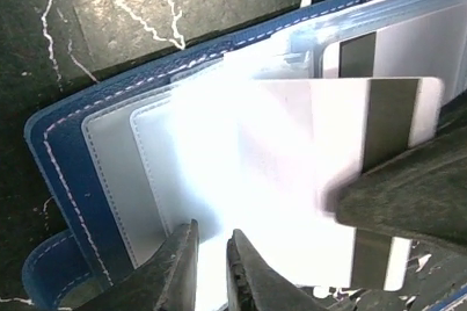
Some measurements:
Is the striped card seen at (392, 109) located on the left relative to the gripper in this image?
No.
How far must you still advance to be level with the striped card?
Around 9 mm.
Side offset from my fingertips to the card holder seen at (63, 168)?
Left by 37 mm.
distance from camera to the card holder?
Around 116 mm.
